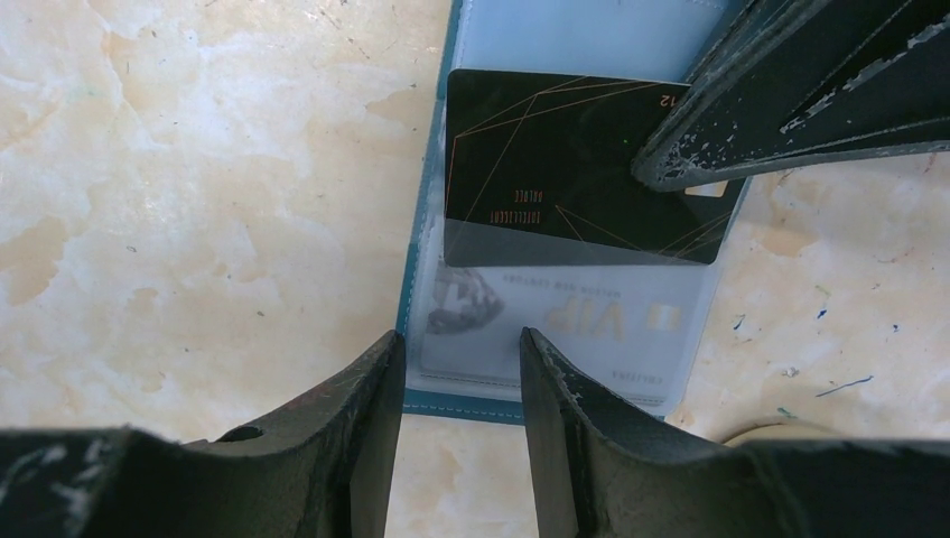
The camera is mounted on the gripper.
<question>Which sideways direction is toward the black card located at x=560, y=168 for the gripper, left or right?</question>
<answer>right</answer>
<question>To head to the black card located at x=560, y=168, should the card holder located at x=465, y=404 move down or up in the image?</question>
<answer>up</answer>
